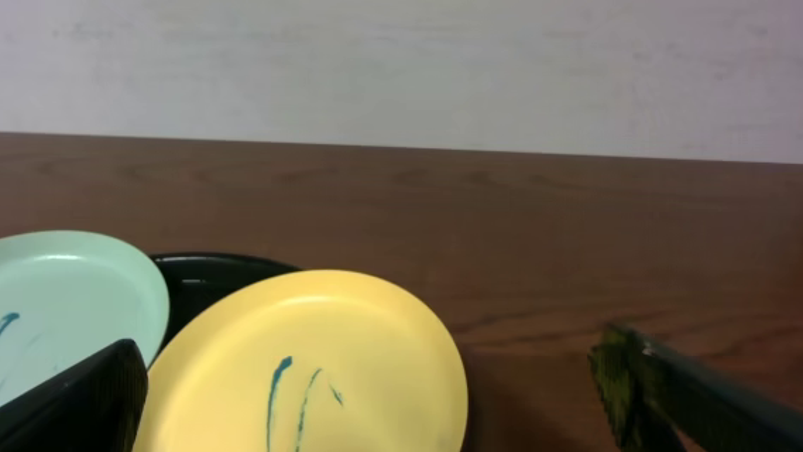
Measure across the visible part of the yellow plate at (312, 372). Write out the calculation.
Actual size: about 17.8 cm
Edges: (154, 364), (460, 364)
Size in the image = 460 - 154 = 306 px
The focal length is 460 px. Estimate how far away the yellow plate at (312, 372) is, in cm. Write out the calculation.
Distance from the camera = focal length * actual size / size in the image = 460 * 17.8 / 306 = 26.8 cm
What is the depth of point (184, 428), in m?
0.249
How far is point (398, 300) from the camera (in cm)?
29.8
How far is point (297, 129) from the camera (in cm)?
61.1
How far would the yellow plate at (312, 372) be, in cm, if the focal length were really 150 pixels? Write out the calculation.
Distance from the camera = focal length * actual size / size in the image = 150 * 17.8 / 306 = 8.7 cm
